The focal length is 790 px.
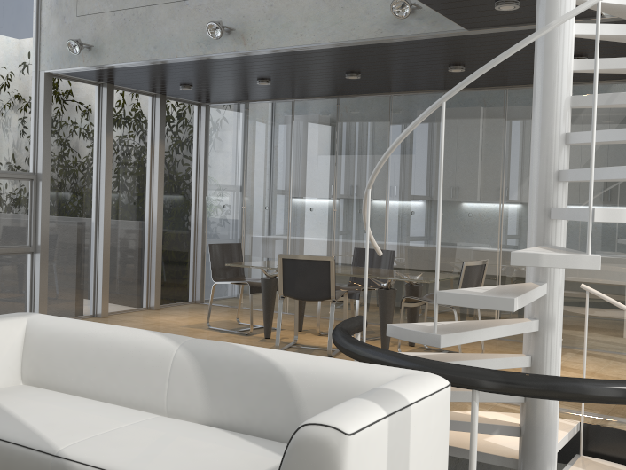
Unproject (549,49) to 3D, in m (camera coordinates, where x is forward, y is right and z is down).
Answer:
(4.23, 1.25, -0.99)

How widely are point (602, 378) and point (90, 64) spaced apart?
557 cm

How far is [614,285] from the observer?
7968 mm

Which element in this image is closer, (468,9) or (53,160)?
(468,9)

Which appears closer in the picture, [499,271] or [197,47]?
[197,47]

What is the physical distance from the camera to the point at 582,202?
26.5ft

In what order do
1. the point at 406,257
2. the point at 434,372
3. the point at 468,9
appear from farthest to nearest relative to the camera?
the point at 406,257 → the point at 468,9 → the point at 434,372

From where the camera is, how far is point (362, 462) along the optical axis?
249 cm

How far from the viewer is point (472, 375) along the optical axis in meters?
3.39

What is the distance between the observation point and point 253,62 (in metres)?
7.33

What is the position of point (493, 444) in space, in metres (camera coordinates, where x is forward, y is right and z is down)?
(4.70, 1.06, 1.23)

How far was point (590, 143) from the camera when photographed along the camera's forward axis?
13.6ft

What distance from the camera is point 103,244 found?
8.95 metres

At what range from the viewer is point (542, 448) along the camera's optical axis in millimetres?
4295

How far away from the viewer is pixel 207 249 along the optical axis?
10535 mm

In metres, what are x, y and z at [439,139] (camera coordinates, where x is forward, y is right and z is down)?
(8.81, 1.40, -1.06)

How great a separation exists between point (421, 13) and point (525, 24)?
80 centimetres

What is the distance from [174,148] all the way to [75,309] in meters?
2.54

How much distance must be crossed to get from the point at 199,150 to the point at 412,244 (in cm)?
330

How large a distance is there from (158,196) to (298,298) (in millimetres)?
3226

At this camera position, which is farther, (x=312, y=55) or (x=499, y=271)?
(x=499, y=271)

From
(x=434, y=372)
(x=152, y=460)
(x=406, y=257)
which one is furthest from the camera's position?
(x=406, y=257)

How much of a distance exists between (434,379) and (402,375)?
0.44 feet
